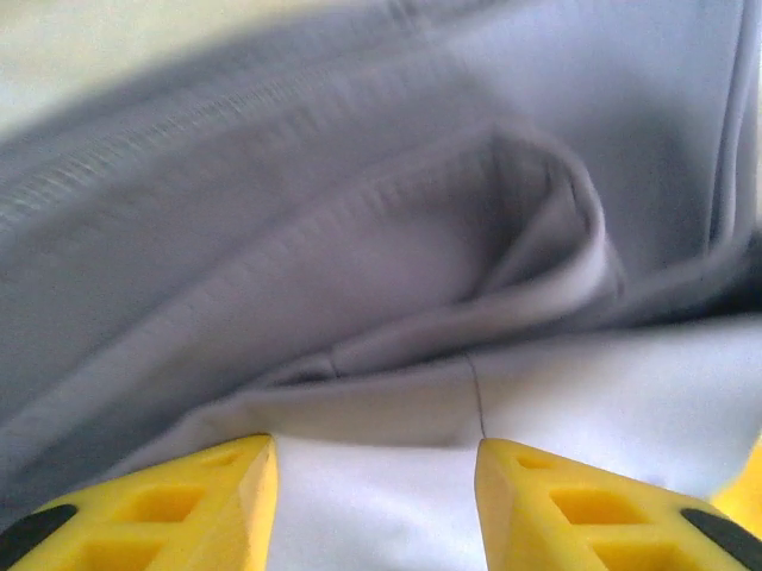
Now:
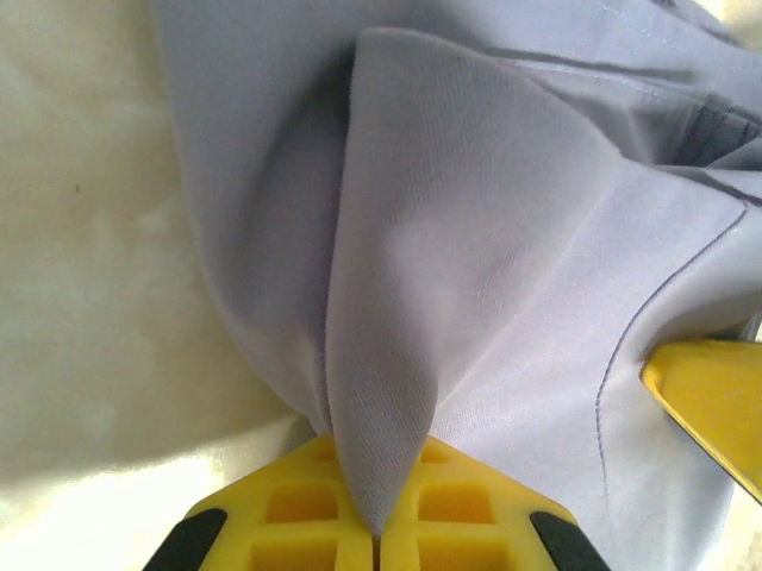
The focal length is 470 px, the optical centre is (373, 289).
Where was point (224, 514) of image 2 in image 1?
on the gripper
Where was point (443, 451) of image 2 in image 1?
moved
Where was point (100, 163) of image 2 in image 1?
out of view
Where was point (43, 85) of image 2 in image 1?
out of view
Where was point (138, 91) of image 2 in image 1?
out of view
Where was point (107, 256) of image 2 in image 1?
out of view
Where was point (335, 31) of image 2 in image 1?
out of view
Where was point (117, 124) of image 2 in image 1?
out of view
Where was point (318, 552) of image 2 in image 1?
on the gripper
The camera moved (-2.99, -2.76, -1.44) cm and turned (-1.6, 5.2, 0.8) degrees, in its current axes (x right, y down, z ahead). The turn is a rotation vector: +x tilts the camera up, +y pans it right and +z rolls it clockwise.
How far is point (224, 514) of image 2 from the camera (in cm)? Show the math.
Same point in image 1: it moves with the camera, so can't triangulate
Depth by eye: about 6.2 cm
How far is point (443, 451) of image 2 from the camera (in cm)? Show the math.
Same point in image 1: it moved, so can't triangulate
Depth by eye: about 8.3 cm
